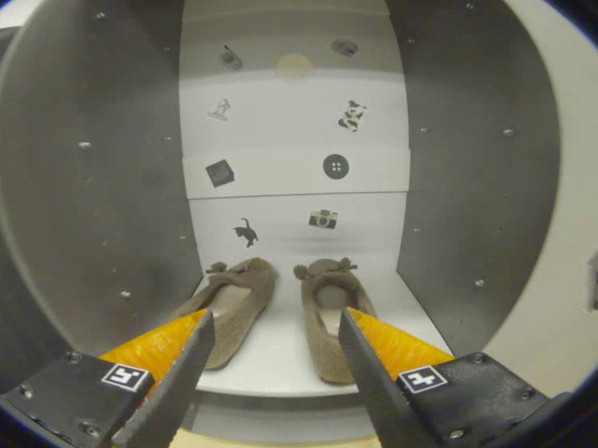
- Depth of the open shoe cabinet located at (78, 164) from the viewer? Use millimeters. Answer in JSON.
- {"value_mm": 134}
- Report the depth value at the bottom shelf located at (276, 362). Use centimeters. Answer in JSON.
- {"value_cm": 23.2}
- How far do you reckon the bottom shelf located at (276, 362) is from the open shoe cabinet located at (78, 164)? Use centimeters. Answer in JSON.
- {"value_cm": 28.2}
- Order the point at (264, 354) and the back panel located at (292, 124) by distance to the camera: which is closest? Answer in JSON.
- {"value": "point at (264, 354)"}
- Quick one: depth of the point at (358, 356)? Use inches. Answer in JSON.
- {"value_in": 4.3}
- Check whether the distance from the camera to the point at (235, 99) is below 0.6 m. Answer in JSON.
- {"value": true}
